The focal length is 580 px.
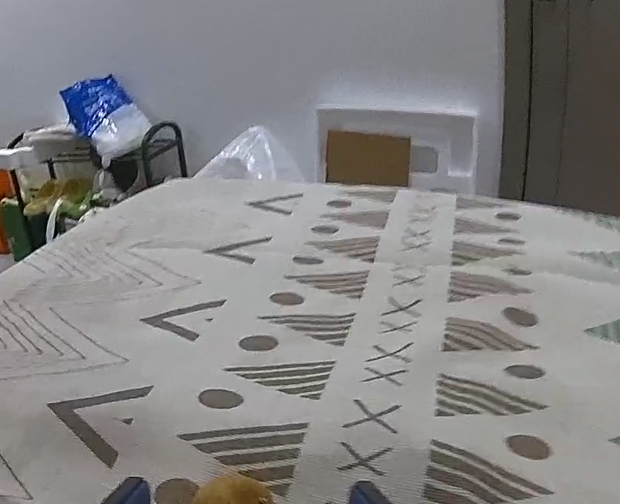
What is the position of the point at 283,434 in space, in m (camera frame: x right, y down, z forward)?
(-0.009, 0.069, 0.214)

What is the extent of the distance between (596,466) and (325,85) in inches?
62.55

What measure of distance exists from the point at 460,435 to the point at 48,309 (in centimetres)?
24.6

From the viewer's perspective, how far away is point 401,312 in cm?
29.7

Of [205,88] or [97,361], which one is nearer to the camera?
[97,361]

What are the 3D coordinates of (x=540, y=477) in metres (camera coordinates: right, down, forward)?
(0.088, 0.079, 0.193)

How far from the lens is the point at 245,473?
7.98 inches

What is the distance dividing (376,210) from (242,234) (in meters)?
0.101

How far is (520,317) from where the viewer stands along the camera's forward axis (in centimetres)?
28.9

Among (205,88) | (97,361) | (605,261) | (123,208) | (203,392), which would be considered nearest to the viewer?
(203,392)

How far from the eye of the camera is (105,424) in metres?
0.224

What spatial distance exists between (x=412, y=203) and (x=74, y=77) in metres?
1.829

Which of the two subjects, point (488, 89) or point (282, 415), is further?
point (488, 89)

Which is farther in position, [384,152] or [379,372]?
[384,152]

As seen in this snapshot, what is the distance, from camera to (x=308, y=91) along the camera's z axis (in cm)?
169.9

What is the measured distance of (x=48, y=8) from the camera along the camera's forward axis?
1.817 meters

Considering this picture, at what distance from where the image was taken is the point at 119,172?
1864 millimetres

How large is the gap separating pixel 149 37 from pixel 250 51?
14.00 inches

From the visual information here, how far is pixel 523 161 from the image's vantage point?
156.6 centimetres

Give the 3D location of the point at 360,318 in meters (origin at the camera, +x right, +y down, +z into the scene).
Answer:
(0.026, 0.033, 0.296)

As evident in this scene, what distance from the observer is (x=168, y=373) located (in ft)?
0.831

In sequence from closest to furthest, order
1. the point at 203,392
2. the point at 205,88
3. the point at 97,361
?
the point at 203,392 < the point at 97,361 < the point at 205,88

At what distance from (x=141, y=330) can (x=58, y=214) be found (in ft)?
5.145
